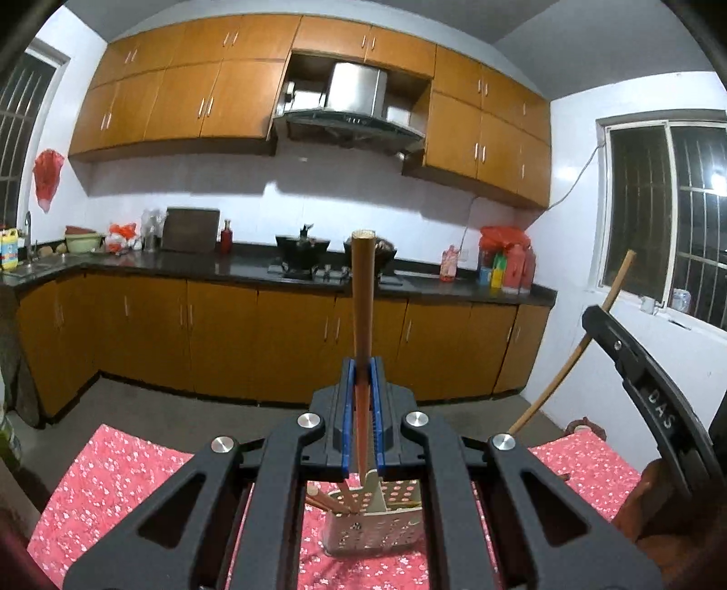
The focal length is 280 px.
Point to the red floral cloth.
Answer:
[114,477]

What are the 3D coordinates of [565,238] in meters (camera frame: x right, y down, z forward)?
(1.473, -0.412, 1.615)

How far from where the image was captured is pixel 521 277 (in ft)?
5.975

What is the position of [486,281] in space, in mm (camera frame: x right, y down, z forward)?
(931, -103, 1970)

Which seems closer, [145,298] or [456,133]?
[145,298]

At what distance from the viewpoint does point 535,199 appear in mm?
1722

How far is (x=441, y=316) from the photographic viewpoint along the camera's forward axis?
1522 mm

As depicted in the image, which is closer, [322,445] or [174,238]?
[322,445]

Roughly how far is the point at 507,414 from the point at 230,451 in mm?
2046

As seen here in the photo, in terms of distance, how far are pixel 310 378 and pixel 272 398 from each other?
25.3 centimetres

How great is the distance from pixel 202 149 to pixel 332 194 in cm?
94.5

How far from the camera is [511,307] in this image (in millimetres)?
1625

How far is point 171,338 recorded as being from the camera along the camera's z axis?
122.0 centimetres

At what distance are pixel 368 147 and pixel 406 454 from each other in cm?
191.6

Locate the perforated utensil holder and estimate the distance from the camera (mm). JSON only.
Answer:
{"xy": [375, 522], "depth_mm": 232}

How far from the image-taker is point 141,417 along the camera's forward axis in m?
1.032

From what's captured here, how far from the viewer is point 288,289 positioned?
1.304m

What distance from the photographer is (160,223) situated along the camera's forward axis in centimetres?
148.1

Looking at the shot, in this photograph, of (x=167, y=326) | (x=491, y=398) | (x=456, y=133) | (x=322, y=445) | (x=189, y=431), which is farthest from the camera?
(x=491, y=398)
